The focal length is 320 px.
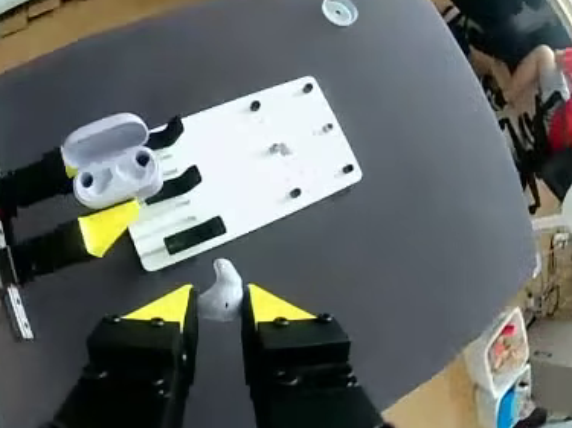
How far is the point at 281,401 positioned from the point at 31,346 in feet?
1.34

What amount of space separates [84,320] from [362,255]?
1.175 feet

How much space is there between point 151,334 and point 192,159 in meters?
0.31

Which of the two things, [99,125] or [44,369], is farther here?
[44,369]

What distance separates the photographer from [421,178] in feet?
1.50

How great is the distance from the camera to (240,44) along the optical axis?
0.41m

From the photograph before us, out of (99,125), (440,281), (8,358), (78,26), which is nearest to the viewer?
(99,125)

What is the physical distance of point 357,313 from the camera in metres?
0.41

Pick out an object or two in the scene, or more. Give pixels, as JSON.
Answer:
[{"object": "small white earbud", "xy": [221, 285]}]

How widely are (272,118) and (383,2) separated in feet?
1.16

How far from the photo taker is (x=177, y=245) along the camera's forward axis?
0.33 meters

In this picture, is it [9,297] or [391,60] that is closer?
[9,297]

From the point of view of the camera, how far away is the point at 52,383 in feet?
0.97

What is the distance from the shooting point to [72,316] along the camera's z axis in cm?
31.5

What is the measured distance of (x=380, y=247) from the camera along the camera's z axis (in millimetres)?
426

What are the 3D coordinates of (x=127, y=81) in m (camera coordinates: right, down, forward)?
(-0.204, -0.172, 0.358)

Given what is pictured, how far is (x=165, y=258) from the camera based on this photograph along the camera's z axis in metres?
0.35

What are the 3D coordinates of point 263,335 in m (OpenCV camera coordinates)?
(-0.005, 0.033, 0.084)
